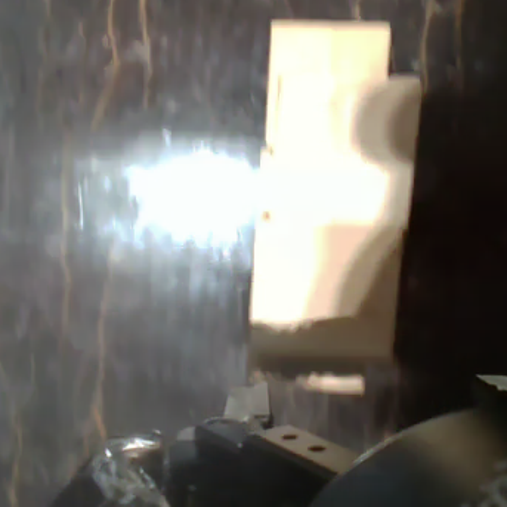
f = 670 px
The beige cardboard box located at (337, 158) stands 98 millimeters high.
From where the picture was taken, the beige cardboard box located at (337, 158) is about 224 millimeters away.
